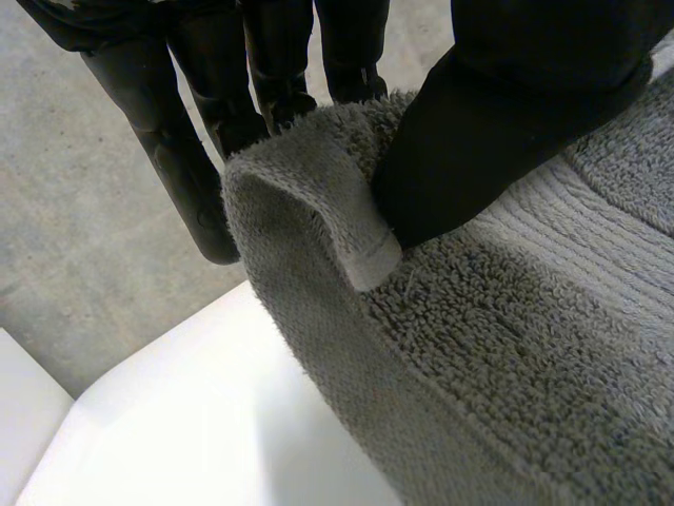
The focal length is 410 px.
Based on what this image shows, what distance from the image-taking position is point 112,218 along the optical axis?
46.2 centimetres

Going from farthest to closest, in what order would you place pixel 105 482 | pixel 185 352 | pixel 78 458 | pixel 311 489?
pixel 185 352
pixel 78 458
pixel 105 482
pixel 311 489

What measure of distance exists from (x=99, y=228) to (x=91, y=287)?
0.229 ft

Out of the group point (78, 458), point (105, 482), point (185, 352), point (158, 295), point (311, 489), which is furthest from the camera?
point (158, 295)

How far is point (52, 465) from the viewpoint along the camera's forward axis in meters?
0.342

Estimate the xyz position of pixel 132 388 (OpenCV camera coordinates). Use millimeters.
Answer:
(-198, 127, 395)

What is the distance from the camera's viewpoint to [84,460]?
314 mm

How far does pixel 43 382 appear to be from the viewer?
440 millimetres

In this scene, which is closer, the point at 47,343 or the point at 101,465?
the point at 101,465

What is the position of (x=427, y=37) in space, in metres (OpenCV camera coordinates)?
(0.114, -0.279, 0.524)

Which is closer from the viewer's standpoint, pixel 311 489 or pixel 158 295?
pixel 311 489

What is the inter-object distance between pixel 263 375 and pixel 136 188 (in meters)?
0.298

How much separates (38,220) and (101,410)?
0.216m

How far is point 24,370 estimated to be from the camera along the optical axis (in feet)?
1.402

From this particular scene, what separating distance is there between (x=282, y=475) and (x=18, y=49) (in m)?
0.476

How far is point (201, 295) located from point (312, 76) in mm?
297

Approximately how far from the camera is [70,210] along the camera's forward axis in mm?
449

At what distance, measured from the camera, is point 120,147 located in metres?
0.450

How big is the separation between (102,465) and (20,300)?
10.45 inches

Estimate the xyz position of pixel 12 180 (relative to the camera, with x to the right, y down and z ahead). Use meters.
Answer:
(-0.341, -0.079, 0.428)

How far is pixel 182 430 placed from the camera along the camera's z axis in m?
0.272

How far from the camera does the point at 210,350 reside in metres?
0.374

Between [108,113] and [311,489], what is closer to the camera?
[311,489]
